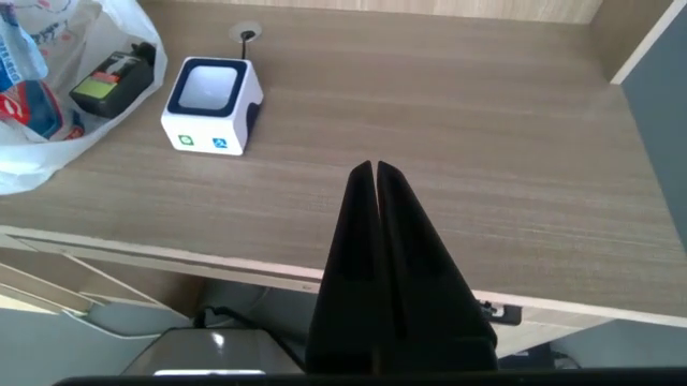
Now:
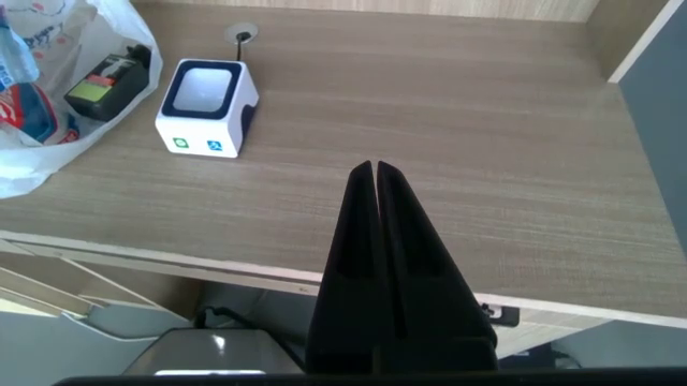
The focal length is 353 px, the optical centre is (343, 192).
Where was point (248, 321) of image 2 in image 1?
[248, 320]
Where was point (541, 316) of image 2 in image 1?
[543, 315]
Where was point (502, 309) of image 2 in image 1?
[505, 307]
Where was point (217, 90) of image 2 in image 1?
[223, 88]
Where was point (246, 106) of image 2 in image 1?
[251, 104]
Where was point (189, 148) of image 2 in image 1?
[194, 145]
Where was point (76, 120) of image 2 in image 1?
[81, 117]
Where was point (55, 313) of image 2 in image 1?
[55, 310]
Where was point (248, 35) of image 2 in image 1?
[252, 34]
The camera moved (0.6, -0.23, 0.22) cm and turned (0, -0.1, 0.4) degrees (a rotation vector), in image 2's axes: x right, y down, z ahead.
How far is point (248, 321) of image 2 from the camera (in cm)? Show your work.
Match in image 1: (248, 320)
Lens distortion: small
Without the rotation = (248, 320) rotated by (0, 0.1, -0.4) degrees = (250, 321)
Disparity in x = 250 − 248 = 2 px, too small to triangulate
Depth ≈ 100.9 cm
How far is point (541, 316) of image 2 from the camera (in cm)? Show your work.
Match in image 1: (543, 315)
Lens distortion: small
Without the rotation = (543, 315) rotated by (0, 0.1, -0.4) degrees = (545, 314)
Disparity in x = 545 − 541 = 4 px, too small to triangulate
Depth ≈ 42.7 cm
